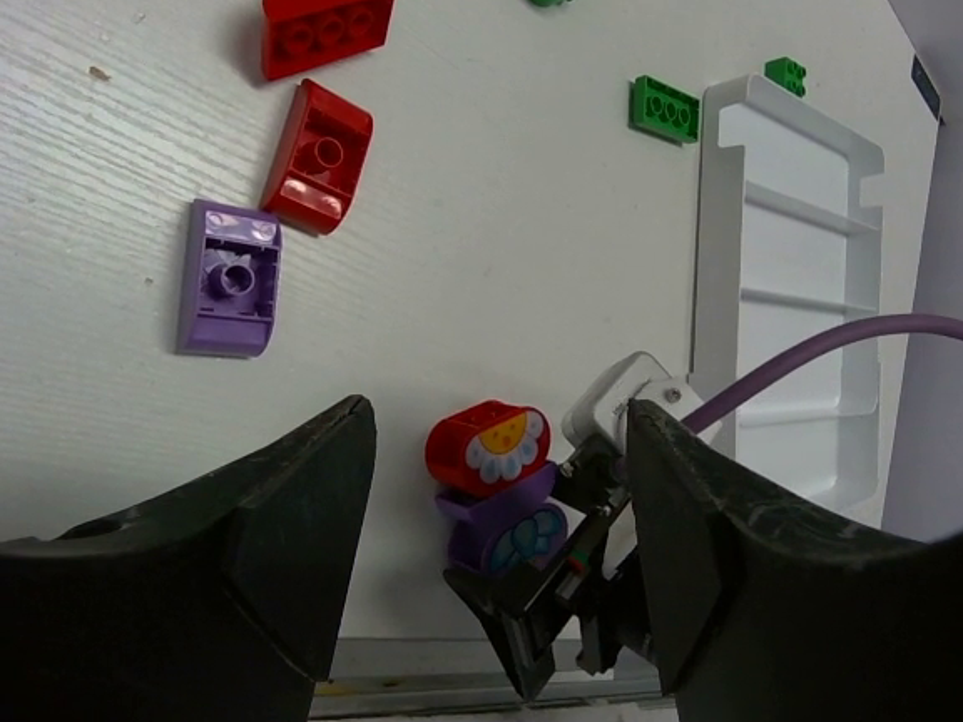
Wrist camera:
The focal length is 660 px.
Prompt: If the purple brick located at [228, 278] and the green brick located at [664, 107] were lined up directly in front of the lens without changing how far each is from it, which would be at least partly hidden, the green brick located at [664, 107] or the purple brick located at [228, 278]?
Response: the green brick

Prompt: For the green brick located at [664, 107] to come late in a sideways sweep across the picture, which side should the sweep start on, left or right?
Response: left

Prompt: Does a push to the left in the image carry the purple brick located at [228, 278] toward or away from the green brick located at [664, 107]?
Response: away from

Prompt: Suppose I mirror this picture across its horizontal axis. Would the purple brick located at [228, 278] then appear on the left or right?
Response: left

Prompt: Of the statements the purple brick located at [228, 278] is nearer or the green brick located at [664, 107] is nearer, regarding closeness to the lens, which one holds?
Response: the purple brick is nearer

